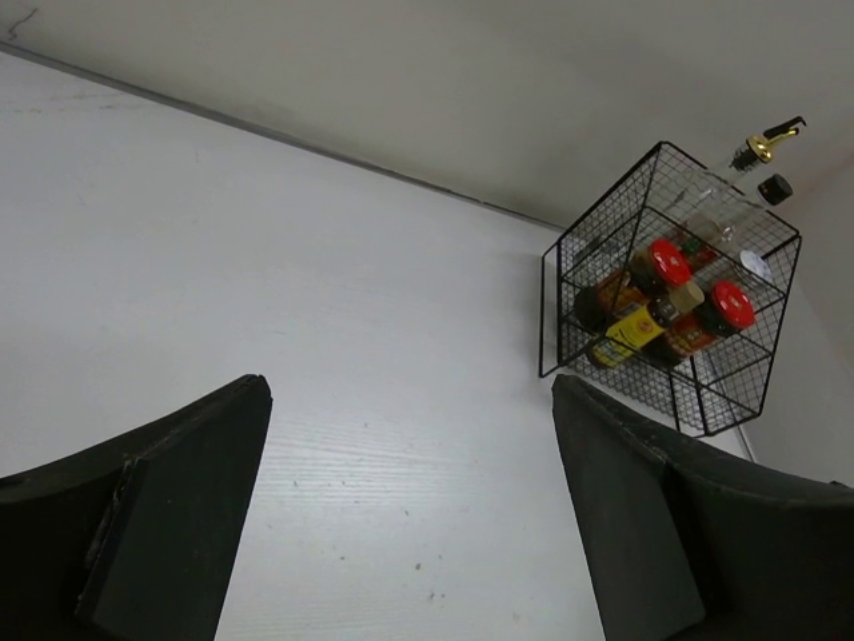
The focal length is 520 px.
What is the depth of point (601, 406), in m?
0.114
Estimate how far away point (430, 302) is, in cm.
62.5
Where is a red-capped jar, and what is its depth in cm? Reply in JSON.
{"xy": [657, 270], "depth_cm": 58.7}
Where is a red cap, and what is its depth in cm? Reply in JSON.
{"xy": [734, 306], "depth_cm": 62.9}
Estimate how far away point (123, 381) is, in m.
0.418
